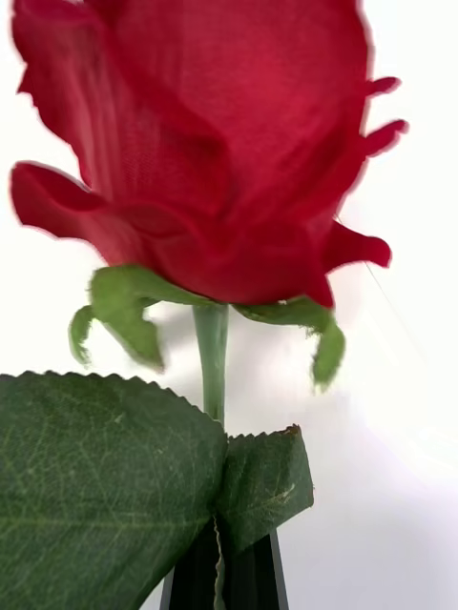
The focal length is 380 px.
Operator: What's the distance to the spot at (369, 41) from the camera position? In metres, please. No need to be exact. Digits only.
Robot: 0.15
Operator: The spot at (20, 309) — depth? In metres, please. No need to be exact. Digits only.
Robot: 0.12
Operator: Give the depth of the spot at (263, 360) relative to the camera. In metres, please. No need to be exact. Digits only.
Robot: 0.14
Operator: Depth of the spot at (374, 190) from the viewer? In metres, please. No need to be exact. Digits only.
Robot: 0.15
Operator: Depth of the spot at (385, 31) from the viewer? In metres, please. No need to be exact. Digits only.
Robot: 0.15
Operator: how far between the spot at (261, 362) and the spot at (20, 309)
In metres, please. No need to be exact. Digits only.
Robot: 0.09
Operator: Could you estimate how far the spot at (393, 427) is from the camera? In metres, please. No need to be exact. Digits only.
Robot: 0.15
